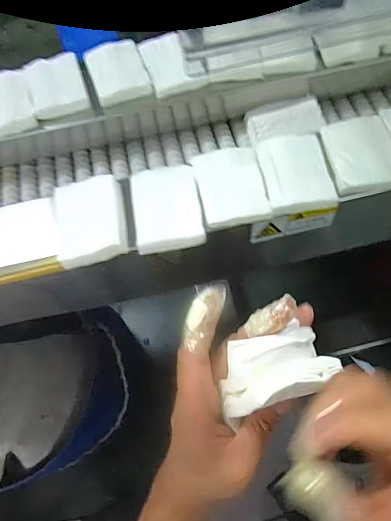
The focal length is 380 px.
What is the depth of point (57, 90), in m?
0.51
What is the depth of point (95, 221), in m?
0.41
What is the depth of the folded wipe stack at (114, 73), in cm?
52.4
